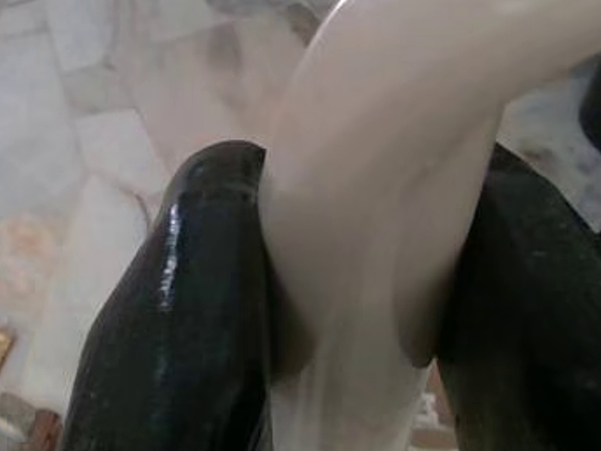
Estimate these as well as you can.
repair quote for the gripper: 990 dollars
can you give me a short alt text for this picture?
a close-up of a glossy pale curved object between two dark rounded gripper fingers.
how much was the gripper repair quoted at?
990 dollars
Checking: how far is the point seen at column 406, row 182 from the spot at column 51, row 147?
Approximately 104.5 centimeters.
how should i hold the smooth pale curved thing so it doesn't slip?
firmly, with a steady even grip
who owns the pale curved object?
i can't tell who owns it from a photo.
